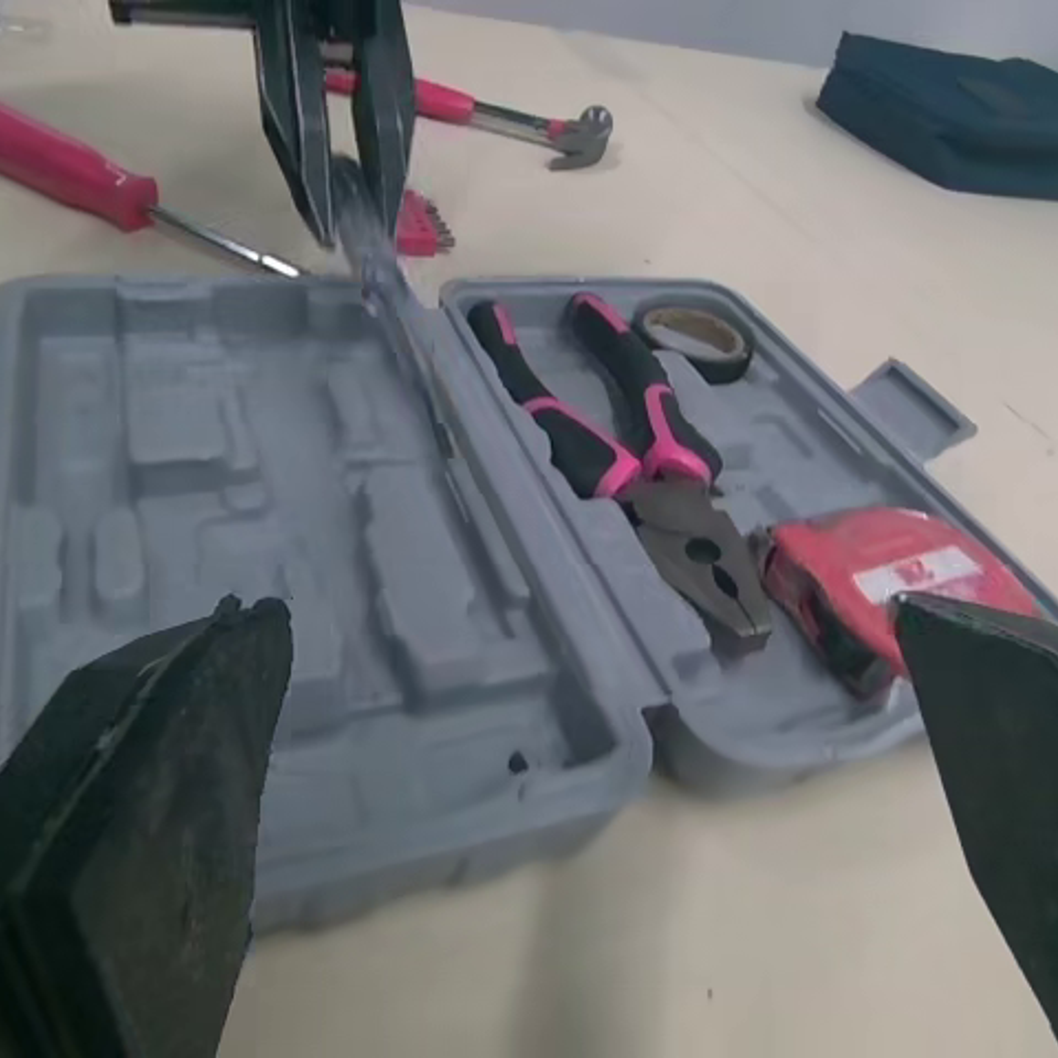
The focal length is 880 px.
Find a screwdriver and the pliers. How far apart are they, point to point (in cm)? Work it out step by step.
Screwdriver: pixel (16, 144), depth ≈ 31.3 cm
Pliers: pixel (662, 474), depth ≈ 23.6 cm
Offset in the image plane ≈ 25.5 cm
Depth offset = 31.3 − 23.6 = 7.7 cm
Straight-line distance = √(offset in the image plane² + depth offset²) = √(25.5² + 7.7²) = 26.6 cm
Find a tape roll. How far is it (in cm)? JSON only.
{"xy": [702, 336], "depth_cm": 31.2}
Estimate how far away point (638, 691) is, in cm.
17.3
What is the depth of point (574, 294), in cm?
30.6
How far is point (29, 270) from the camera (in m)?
0.277
